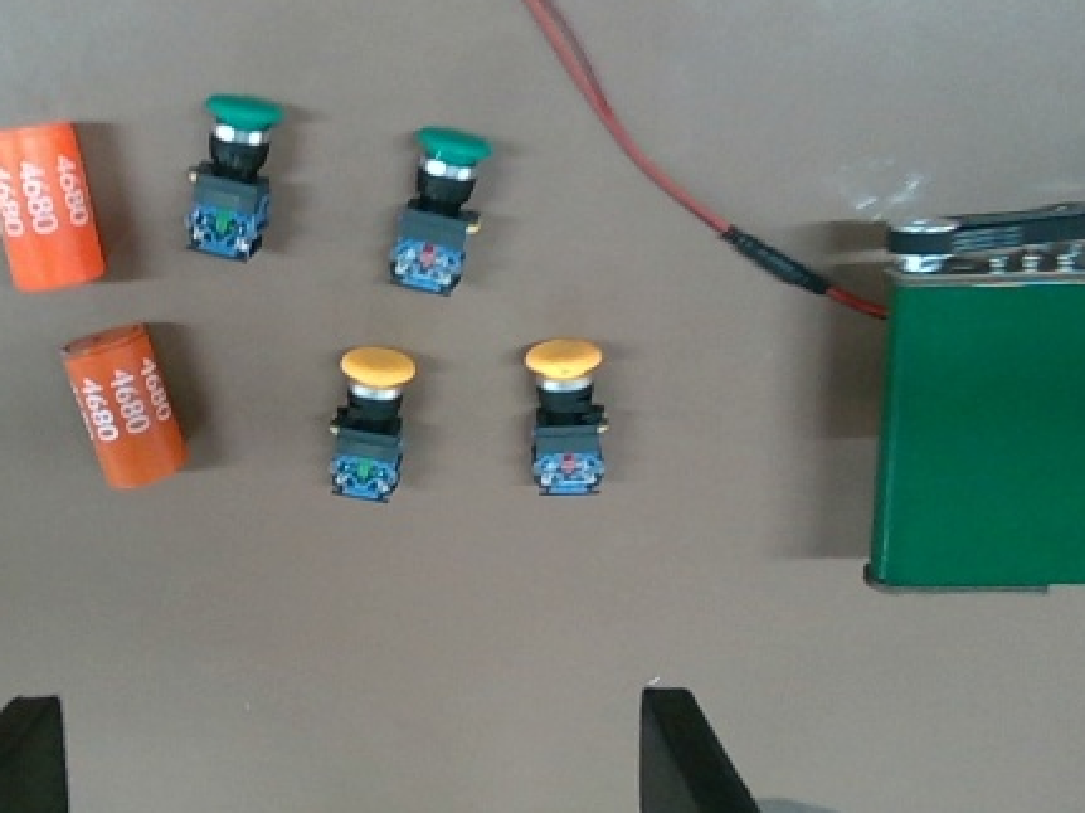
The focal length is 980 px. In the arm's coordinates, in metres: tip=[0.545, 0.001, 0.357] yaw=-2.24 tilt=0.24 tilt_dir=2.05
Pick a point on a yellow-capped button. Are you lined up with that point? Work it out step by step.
Yellow-capped button: at (560, 358)
Spot straight below the gripper: (466, 263)
Offset right in the image ≈ 0.048 m
Offset up in the image ≈ -0.048 m
Image right, in the arm's axes = (cos(yaw), sin(yaw)) = (cos(-2.24), sin(-2.24)) = (-0.620, -0.784)
Image up, in the arm's axes = (-sin(yaw), cos(yaw)) = (0.784, -0.620)
Move = offset right × image right + offset up × image up = 0.048 × (-0.620, -0.784) + (-0.048) × (0.784, -0.620) = (-0.067, -0.008) m
Goal = tip + move = (0.545, 0.001) + (-0.067, -0.008) = (0.478, -0.007) m
Distance to move = √((-0.067)² + (-0.008)²) = 0.067 m
Lined up (within 0.02 m)? 0.067 ≥ 0.02, so no
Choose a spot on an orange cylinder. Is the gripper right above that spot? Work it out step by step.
Orange cylinder: at (36, 164)
Spot straight below the gripper: (466, 263)
Offset right in the image ≈ -0.210 m
Offset up in the image ≈ 0.054 m
Image right, in the arm's axes = (cos(yaw), sin(yaw)) = (cos(-2.24), sin(-2.24)) = (-0.620, -0.784)
Image up, in the arm's axes = (-sin(yaw), cos(yaw)) = (0.784, -0.620)
Move = offset right × image right + offset up × image up = -0.210 × (-0.620, -0.784) + 0.054 × (0.784, -0.620) = (0.173, 0.131) m
Goal = tip + move = (0.545, 0.001) + (0.173, 0.131) = (0.718, 0.132) m
Distance to move = √(0.173² + 0.131²) = 0.217 m
Lined up (within 0.02 m)? 0.217 ≥ 0.02, so no
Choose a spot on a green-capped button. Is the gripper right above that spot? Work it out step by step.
Green-capped button: at (252, 114)
Spot straight below the gripper: (466, 263)
Offset right in the image ≈ -0.102 m
Offset up in the image ≈ 0.076 m
Image right, in the arm's axes = (cos(yaw), sin(yaw)) = (cos(-2.24), sin(-2.24)) = (-0.620, -0.784)
Image up, in the arm's axes = (-sin(yaw), cos(yaw)) = (0.784, -0.620)
Move = offset right × image right + offset up × image up = -0.102 × (-0.620, -0.784) + 0.076 × (0.784, -0.620) = (0.123, 0.033) m
Goal = tip + move = (0.545, 0.001) + (0.123, 0.033) = (0.668, 0.034) m
Distance to move = √(0.123² + 0.033²) = 0.127 m
Lined up (within 0.02 m)? 0.127 ≥ 0.02, so no
